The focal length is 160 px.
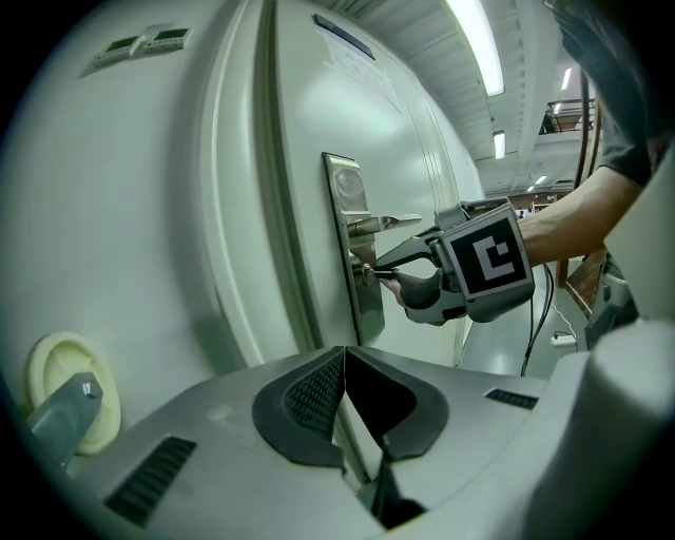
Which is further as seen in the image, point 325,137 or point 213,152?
point 325,137

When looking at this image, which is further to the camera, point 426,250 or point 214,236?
point 426,250

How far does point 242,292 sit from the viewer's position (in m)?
0.162

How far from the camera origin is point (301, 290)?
20.3 centimetres

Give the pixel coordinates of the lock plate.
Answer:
[351, 210]

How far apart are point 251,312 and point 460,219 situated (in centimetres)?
24.8

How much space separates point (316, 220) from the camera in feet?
0.672

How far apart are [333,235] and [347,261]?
0.139ft

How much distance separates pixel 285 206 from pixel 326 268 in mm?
97

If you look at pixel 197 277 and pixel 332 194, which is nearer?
pixel 197 277

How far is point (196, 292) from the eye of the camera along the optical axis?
13.8cm

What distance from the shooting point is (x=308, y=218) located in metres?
0.197

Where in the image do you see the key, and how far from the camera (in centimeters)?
(370,270), 26.1 centimeters

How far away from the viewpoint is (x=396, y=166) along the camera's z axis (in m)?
0.341

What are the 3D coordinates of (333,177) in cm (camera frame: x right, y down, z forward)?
(-1.1, -13.5, 21.5)

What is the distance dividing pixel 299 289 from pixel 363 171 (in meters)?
0.235

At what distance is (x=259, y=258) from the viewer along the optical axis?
0.175 m

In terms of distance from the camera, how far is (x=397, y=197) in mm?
337

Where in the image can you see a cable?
[547, 307]

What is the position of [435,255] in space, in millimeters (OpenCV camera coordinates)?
(86, -13, 134)
